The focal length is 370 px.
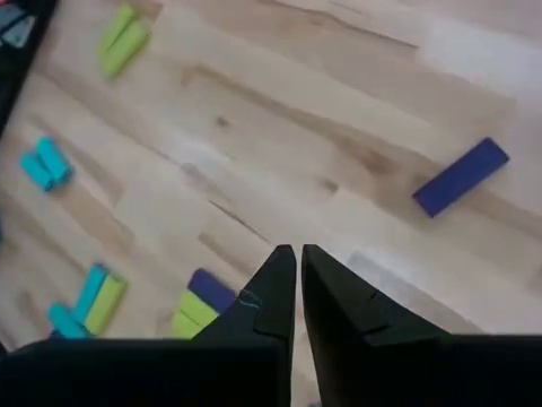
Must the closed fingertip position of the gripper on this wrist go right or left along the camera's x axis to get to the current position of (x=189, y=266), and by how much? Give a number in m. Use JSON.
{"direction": "left", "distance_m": 0.103}

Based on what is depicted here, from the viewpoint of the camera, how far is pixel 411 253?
0.326 metres

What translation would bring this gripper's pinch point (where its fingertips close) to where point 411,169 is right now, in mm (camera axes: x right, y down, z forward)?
(116, -49, 221)

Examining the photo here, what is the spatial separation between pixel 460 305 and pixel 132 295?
359mm

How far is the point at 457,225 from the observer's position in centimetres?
31.2

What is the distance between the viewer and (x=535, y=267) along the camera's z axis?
288 mm

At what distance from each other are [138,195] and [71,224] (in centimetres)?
12.4

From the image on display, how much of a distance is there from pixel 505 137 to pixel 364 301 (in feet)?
0.983

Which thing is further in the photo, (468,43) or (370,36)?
(370,36)

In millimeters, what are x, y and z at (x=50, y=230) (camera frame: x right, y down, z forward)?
(-316, 38, 520)

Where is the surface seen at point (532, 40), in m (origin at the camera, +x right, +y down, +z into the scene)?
(0.215, -0.134, 0.299)

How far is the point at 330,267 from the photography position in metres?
0.088

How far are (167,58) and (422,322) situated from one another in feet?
1.531

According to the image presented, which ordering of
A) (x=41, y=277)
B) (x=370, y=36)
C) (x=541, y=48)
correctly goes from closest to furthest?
(x=541, y=48), (x=370, y=36), (x=41, y=277)

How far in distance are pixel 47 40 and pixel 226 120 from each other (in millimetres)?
360

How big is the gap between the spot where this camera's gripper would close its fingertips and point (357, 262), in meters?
0.248

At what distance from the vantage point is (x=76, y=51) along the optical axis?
526 mm

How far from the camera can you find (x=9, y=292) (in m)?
0.547

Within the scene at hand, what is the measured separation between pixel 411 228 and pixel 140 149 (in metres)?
0.332

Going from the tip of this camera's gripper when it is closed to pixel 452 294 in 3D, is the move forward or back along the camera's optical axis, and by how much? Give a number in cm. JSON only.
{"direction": "forward", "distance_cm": 20.1}

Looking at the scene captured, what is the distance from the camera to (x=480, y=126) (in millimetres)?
310

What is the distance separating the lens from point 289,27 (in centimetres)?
39.0

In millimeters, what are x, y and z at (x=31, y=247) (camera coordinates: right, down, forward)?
(-353, 64, 534)

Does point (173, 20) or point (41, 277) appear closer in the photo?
point (173, 20)

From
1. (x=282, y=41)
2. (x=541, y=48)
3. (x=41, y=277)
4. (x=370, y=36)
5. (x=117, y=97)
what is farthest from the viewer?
(x=41, y=277)

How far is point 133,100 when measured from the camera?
47.3 cm

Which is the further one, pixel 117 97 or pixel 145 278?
pixel 117 97
